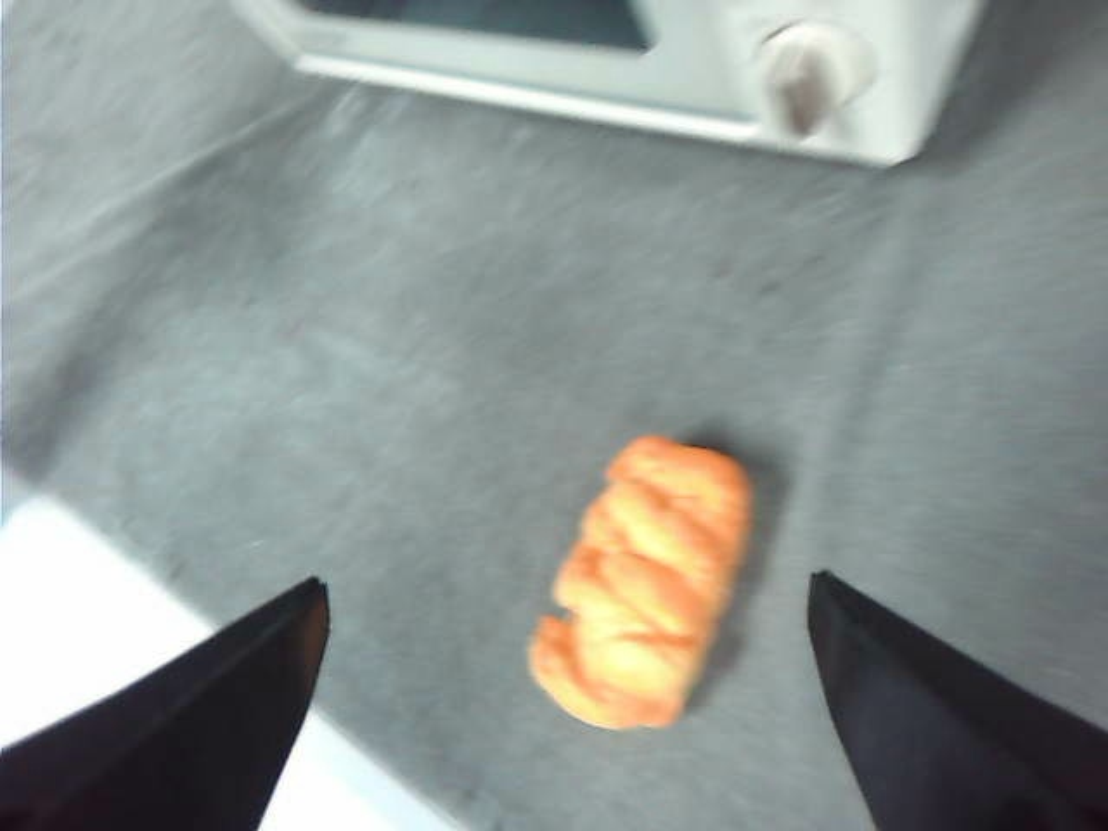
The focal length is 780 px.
Estimate the bread @ <650, 577>'s real width, not how big it looks in the image. A rough figure will do.
Answer:
Close to 0.06 metres.
Tell me how long the bread @ <650, 577> is, end to end. A rough figure will do.
Answer:
I'd guess 0.11 metres.
